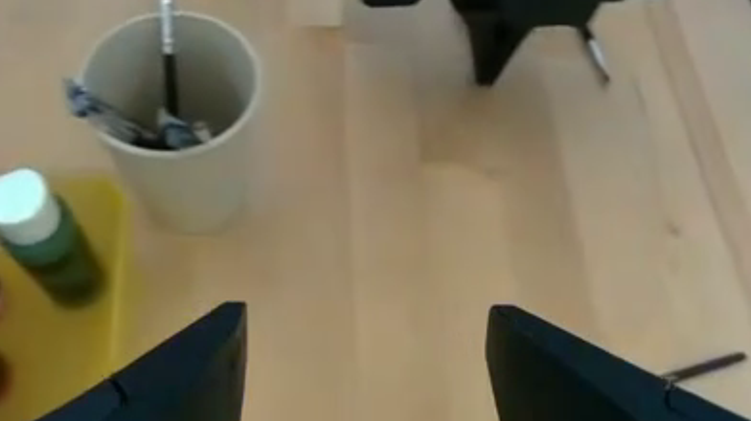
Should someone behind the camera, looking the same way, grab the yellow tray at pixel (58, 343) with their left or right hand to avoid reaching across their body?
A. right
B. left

B

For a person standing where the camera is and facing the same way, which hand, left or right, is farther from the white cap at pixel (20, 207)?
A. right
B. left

A

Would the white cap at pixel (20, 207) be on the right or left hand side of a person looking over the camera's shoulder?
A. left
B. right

A

